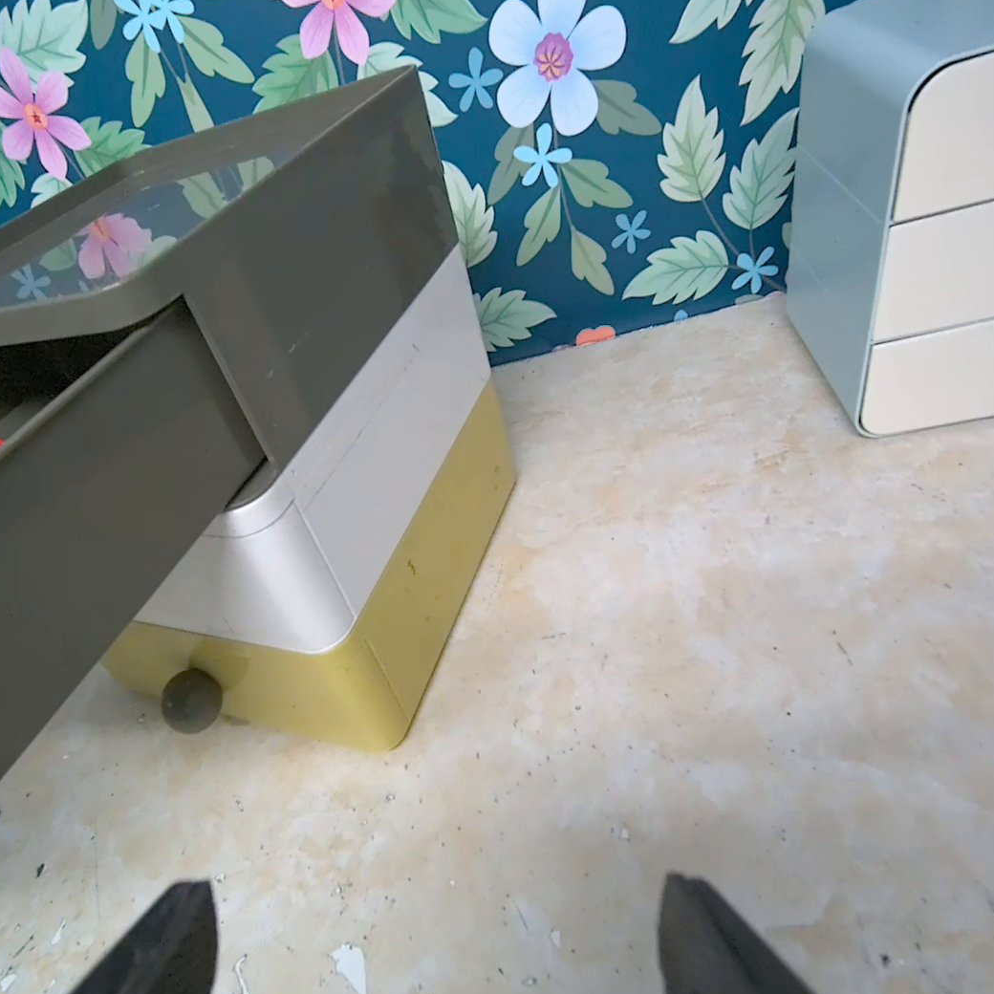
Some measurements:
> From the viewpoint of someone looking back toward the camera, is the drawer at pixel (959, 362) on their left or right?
left
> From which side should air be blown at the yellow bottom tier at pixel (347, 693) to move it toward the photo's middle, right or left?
left
